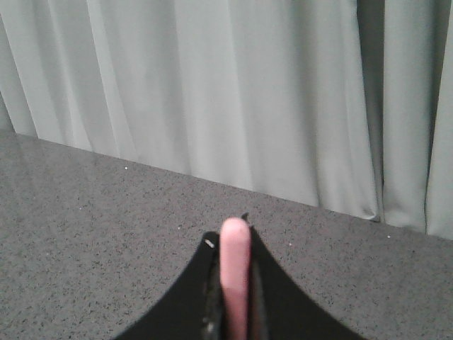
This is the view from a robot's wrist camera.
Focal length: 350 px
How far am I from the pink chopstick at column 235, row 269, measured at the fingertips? approx 2.9 cm
